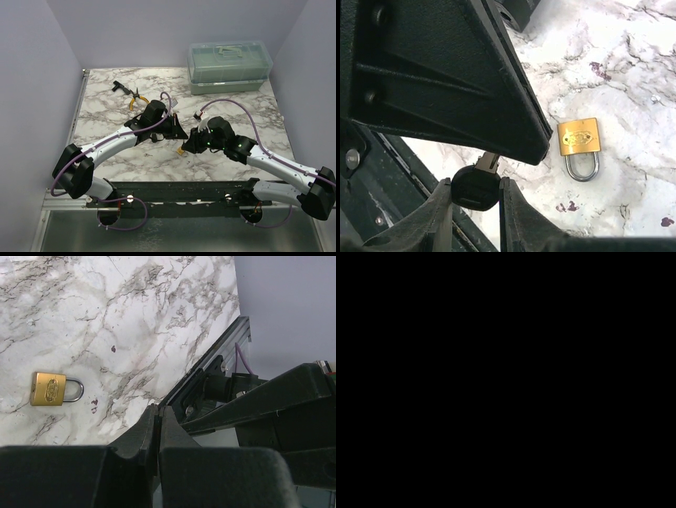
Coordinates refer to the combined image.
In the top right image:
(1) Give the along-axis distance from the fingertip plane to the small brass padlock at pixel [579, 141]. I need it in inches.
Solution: ~3.6 in
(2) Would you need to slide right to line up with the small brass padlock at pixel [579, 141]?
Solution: Yes
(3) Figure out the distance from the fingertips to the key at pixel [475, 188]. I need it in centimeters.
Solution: ~0.9 cm
